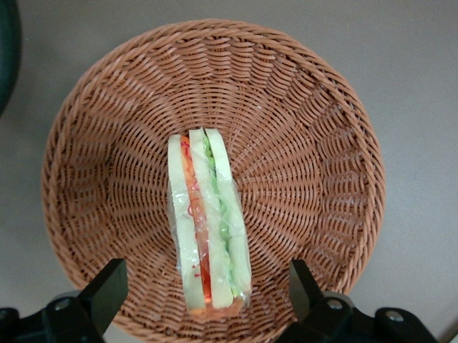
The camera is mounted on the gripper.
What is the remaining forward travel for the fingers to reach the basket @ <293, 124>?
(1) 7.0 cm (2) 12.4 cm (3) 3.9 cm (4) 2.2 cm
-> (2) 12.4 cm
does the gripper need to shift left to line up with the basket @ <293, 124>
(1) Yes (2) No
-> (2) No
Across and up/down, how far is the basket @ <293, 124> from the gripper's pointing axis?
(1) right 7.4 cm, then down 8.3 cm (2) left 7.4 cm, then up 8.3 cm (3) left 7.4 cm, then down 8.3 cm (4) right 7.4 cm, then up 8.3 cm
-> (4) right 7.4 cm, then up 8.3 cm
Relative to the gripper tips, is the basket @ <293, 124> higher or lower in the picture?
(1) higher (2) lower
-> (1) higher
